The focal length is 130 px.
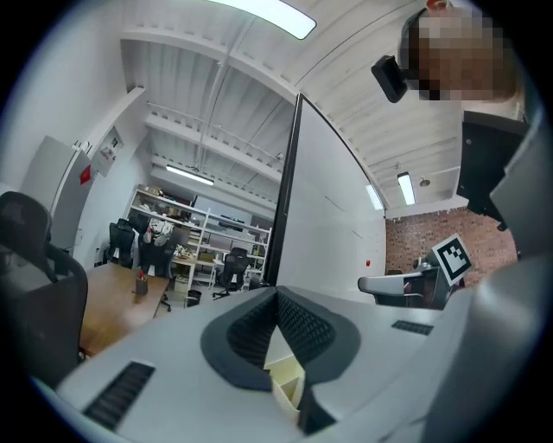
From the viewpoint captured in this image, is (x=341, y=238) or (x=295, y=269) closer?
(x=295, y=269)

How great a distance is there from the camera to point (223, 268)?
3062mm

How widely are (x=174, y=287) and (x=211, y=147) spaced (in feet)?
10.859

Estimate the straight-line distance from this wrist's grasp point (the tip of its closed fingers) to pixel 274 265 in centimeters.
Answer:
13.6

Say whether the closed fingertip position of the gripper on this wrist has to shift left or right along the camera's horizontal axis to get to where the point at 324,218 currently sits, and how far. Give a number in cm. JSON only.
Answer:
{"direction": "right", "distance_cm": 12.5}

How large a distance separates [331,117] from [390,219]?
3.667 meters

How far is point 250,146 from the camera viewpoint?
2.598 m

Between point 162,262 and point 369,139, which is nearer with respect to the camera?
point 162,262

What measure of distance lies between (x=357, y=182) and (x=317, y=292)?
0.599 meters

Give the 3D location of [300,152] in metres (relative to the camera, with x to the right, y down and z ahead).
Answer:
(0.060, -0.191, 0.337)

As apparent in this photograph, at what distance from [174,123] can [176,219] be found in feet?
9.001

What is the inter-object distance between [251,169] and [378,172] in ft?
9.978

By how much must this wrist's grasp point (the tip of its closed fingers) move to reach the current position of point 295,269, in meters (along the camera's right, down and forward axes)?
(0.030, 0.053, 0.164)

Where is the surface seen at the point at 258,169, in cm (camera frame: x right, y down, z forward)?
(-47.6, -124.9, 299.4)

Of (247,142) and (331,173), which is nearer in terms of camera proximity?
(331,173)

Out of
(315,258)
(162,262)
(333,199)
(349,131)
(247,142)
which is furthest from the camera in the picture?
(247,142)

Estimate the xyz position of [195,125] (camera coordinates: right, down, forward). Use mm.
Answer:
(-1714, -1970, 2076)

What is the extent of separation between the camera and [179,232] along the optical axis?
3021 mm

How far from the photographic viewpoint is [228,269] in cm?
279.5

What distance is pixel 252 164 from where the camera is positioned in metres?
2.912

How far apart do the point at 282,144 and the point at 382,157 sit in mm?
2090

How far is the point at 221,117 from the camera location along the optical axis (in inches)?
74.36

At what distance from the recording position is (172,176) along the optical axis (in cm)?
384.0

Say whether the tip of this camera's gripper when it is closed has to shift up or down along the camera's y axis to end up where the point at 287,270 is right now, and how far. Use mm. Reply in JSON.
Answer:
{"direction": "down", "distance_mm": 49}

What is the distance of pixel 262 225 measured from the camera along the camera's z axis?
6.074 metres

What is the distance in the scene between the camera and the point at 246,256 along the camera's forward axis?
10.093ft

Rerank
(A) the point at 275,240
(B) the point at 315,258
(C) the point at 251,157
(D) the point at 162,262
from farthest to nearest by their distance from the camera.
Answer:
(C) the point at 251,157
(D) the point at 162,262
(B) the point at 315,258
(A) the point at 275,240
